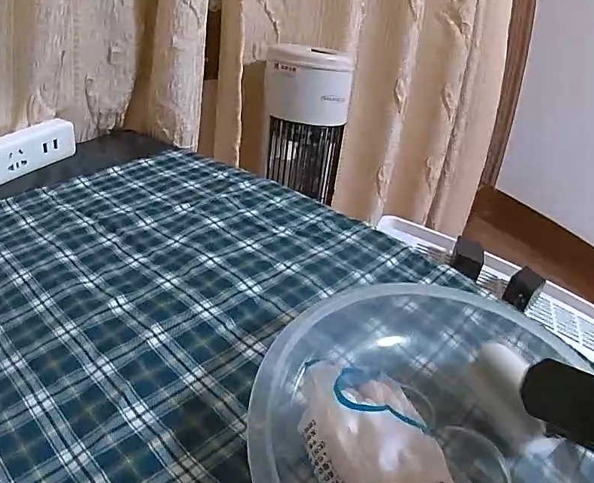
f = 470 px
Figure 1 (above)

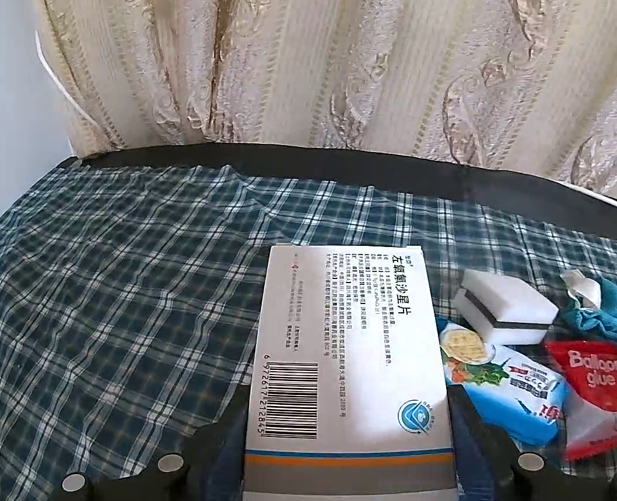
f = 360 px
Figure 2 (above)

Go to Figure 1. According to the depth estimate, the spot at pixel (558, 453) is 225 mm from the camera.
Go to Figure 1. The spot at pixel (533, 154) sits 2307 mm from the camera.
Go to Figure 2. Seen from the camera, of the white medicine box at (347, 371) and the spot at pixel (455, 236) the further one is the spot at pixel (455, 236).
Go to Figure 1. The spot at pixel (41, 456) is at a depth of 171 mm.
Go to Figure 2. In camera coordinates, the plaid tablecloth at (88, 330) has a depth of 218 mm.
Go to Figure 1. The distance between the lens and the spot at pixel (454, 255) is 611 mm.
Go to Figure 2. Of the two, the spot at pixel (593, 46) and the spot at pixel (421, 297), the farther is the spot at pixel (593, 46).
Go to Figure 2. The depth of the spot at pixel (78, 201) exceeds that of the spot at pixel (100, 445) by 203 mm.
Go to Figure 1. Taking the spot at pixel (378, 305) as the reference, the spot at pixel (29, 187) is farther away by 144 mm.
